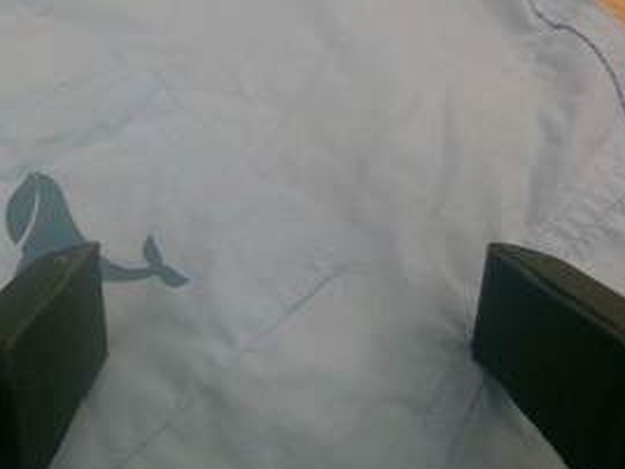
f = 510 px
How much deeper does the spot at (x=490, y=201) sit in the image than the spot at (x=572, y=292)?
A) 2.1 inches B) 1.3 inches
A
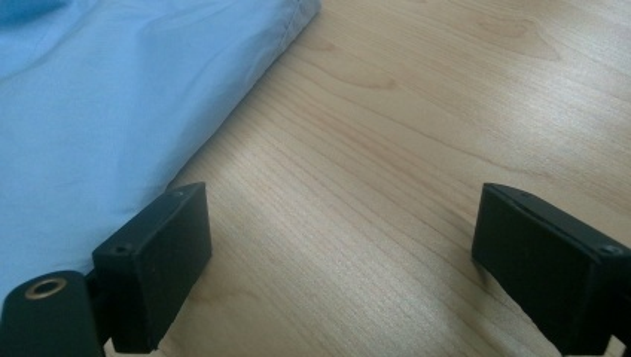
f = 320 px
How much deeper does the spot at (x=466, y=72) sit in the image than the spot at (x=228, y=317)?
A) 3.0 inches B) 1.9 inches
B
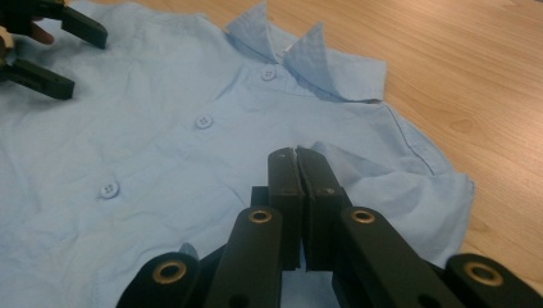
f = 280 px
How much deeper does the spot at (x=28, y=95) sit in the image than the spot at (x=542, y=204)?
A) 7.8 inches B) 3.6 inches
B
